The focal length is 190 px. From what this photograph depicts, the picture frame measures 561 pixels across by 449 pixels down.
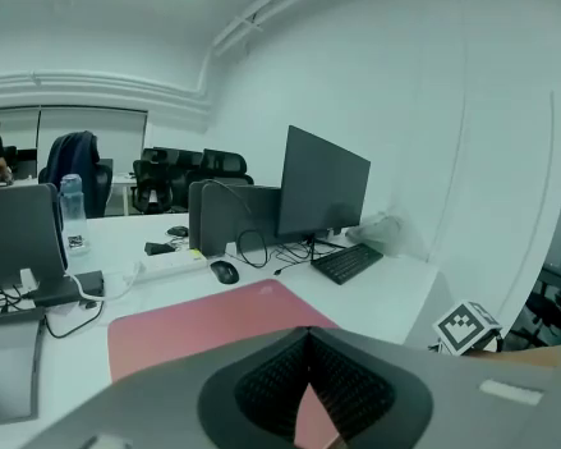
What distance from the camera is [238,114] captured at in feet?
7.87

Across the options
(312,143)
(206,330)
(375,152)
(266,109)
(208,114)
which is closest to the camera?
(206,330)

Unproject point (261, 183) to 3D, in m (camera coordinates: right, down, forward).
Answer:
(-0.210, -0.440, 2.065)

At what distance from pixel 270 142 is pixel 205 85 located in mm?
1605

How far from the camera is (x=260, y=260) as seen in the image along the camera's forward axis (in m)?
0.68

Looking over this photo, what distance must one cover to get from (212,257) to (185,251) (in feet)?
0.29

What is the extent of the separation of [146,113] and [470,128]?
12.483ft

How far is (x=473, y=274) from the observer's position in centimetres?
70.1

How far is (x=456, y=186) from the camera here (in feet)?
2.53

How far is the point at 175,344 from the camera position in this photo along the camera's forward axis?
30.5 cm

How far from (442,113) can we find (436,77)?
249mm

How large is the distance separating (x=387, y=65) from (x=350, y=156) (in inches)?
35.53

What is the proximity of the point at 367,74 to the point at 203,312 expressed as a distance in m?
1.65

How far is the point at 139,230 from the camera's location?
773 millimetres

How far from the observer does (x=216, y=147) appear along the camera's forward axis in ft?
9.50

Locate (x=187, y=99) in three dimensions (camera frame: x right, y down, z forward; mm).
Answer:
(-1447, -1890, 2564)

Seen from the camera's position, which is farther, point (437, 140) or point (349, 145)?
point (349, 145)

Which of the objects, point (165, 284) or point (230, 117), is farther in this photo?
point (230, 117)

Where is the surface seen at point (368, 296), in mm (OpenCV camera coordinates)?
(272, 225, 539)

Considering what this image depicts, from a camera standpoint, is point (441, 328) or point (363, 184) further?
point (363, 184)

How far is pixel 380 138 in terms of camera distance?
1095 mm

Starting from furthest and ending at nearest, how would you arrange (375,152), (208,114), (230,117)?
(208,114), (230,117), (375,152)

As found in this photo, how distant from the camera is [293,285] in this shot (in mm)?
558
